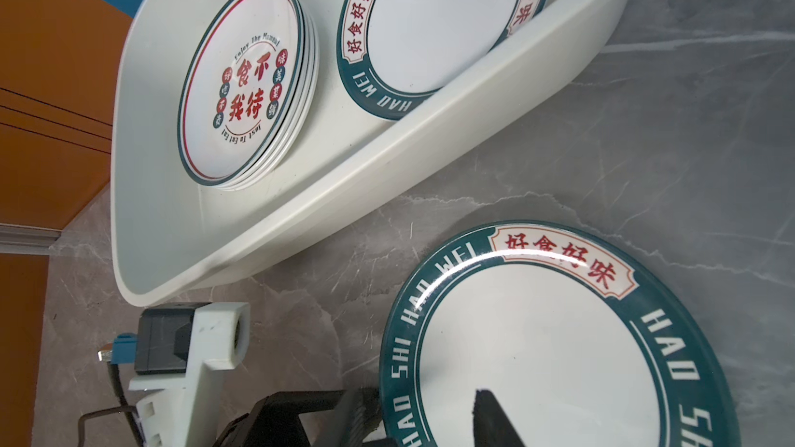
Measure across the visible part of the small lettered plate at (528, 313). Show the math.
Real size ~ 18.3 cm
Opposite edges: (380, 370), (721, 370)
Apparent size = 721 - 380 = 341 px
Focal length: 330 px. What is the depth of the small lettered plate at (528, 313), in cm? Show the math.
Distance from the camera = focal length * real size / apparent size = 330 * 18.3 / 341 = 17.7 cm
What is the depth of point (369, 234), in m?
0.267
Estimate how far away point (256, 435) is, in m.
0.189
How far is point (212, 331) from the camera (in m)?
0.162
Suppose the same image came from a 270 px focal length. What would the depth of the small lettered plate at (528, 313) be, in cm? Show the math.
Distance from the camera = focal length * real size / apparent size = 270 * 18.3 / 341 = 14.5 cm
